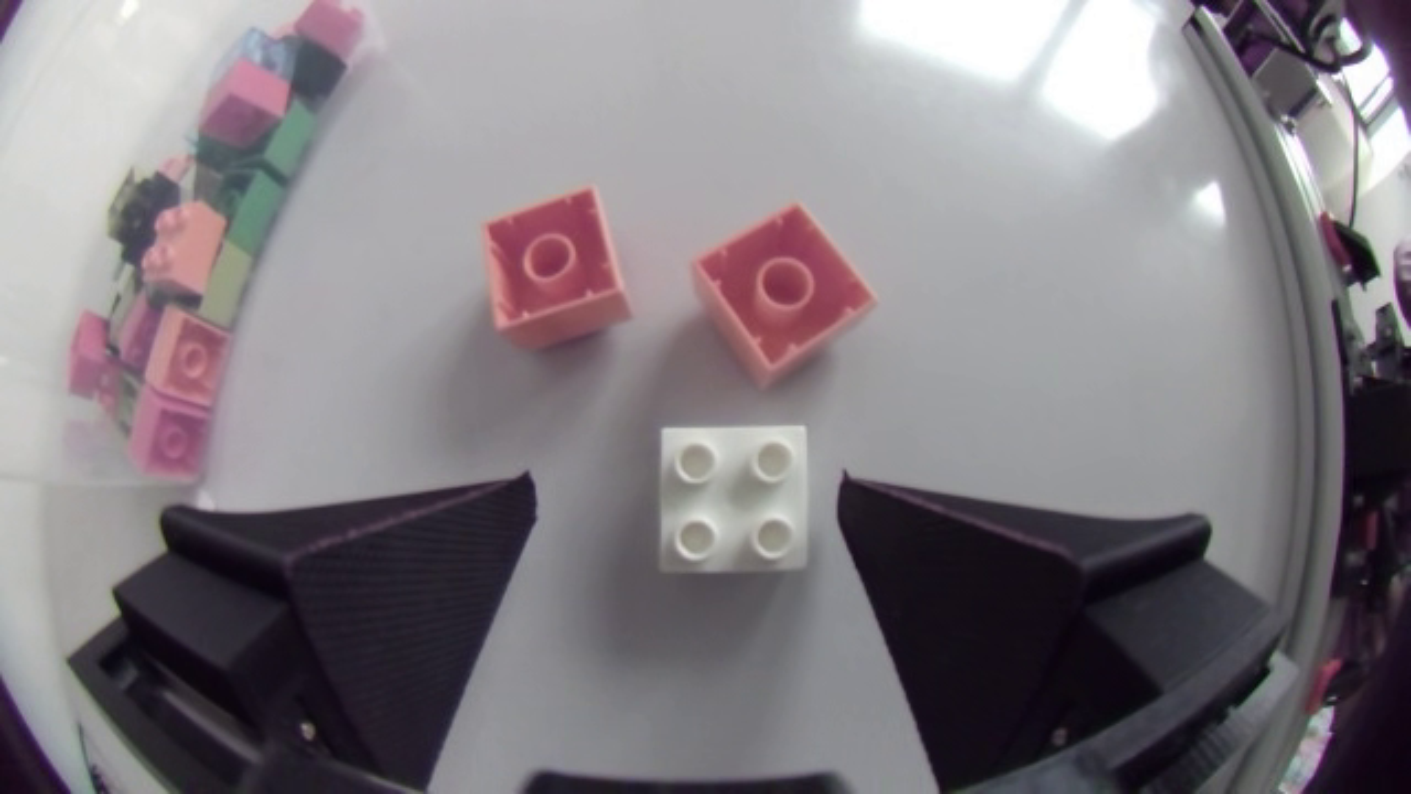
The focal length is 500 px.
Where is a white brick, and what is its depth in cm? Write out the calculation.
Location: (733, 497)
Endpoints: (660, 499), (808, 499)
Span in pixels = 808 - 660 = 148 px
True span ≈ 3.1 cm
Distance = focal length * true span / span in pixels = 500 * 3.1 / 148 = 10.5 cm
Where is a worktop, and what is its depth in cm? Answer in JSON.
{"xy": [1059, 263], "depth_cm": 13.1}
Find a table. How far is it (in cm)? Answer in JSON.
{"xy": [1059, 331], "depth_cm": 12.5}
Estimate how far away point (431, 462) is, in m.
0.13
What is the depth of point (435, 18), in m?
0.18
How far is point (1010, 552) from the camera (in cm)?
5.0
